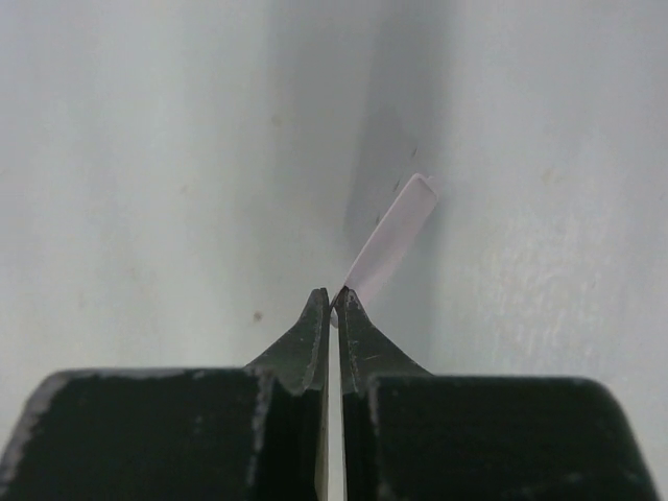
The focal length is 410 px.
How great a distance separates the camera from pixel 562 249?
157 mm

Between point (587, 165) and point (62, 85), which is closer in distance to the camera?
point (587, 165)

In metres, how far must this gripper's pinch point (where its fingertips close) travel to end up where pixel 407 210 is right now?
0.04

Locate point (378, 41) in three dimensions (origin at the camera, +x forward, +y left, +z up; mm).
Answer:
(160, -16, 84)

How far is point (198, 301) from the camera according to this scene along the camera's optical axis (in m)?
0.19

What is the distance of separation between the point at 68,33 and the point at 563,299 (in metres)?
0.25

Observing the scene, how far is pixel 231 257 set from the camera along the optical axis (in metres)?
0.18

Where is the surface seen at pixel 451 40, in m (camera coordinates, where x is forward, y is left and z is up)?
(0.154, -0.043, 0.081)

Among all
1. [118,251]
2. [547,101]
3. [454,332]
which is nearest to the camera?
[547,101]

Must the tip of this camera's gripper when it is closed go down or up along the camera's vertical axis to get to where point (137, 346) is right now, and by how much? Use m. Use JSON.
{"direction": "down", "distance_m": 0.030}

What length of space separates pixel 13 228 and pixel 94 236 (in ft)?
0.17

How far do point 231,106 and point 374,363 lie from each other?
13.5cm

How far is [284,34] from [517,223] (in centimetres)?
12.0

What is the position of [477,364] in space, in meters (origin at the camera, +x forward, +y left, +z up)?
(0.172, -0.059, -0.047)

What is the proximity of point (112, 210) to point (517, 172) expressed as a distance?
0.598 feet

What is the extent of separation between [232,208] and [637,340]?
17.2cm

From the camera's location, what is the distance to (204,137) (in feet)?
0.58

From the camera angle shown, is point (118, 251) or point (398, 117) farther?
point (118, 251)

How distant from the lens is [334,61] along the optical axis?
0.536 feet

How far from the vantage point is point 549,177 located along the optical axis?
0.503 feet

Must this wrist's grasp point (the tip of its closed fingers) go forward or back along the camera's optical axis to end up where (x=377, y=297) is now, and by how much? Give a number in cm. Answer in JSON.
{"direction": "forward", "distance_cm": 2.5}

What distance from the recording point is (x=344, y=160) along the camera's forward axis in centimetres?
16.9

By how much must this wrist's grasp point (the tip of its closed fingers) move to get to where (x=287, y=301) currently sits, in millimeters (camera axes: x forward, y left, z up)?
(30, 21, -4)

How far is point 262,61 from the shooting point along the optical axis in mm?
167

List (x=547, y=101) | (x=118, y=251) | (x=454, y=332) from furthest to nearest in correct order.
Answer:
1. (x=118, y=251)
2. (x=454, y=332)
3. (x=547, y=101)

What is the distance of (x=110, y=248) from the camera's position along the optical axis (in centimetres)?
19.9
